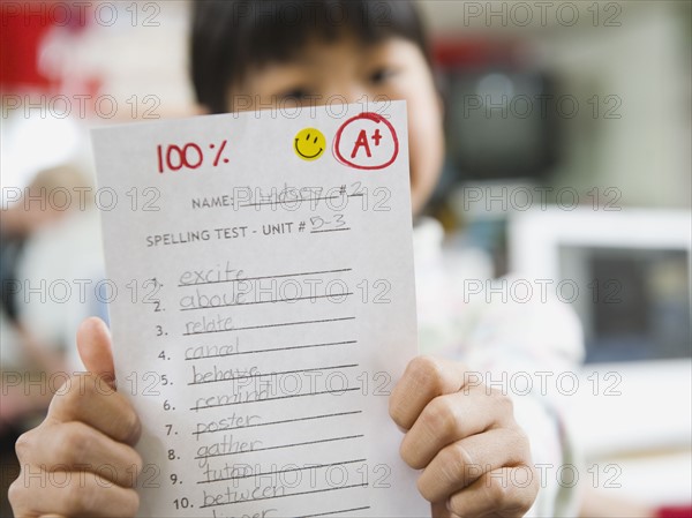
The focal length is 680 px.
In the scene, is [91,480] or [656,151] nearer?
[91,480]

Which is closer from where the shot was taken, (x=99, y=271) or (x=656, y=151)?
(x=99, y=271)

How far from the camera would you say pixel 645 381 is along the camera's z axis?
112 cm

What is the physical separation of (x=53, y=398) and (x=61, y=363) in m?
0.78

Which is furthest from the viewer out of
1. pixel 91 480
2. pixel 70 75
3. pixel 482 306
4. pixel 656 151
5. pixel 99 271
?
pixel 656 151

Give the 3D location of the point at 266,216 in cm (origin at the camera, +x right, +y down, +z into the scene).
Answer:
(-4, -2, 32)

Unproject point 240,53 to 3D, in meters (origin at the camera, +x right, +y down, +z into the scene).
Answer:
(-0.08, -0.16, 0.53)

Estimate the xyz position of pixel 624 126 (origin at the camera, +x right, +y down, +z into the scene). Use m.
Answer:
(1.02, -0.49, 2.50)

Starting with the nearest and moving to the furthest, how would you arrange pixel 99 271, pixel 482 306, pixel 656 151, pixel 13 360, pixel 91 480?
pixel 91 480, pixel 482 306, pixel 13 360, pixel 99 271, pixel 656 151

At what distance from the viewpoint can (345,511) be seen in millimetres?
338

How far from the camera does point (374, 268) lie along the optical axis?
32 centimetres

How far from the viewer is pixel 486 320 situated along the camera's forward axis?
0.60 m

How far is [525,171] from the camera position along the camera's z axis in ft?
8.52

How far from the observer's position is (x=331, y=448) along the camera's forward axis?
1.09 ft

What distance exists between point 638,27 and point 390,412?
7.99ft

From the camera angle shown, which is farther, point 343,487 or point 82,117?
point 82,117

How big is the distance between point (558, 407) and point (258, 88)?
12.4 inches

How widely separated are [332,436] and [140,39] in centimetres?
141

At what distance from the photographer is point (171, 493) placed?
0.33 meters

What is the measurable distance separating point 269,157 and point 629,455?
0.86 m

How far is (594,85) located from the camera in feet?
8.55

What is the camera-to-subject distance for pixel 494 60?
2.59 m

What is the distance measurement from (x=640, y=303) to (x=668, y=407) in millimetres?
246
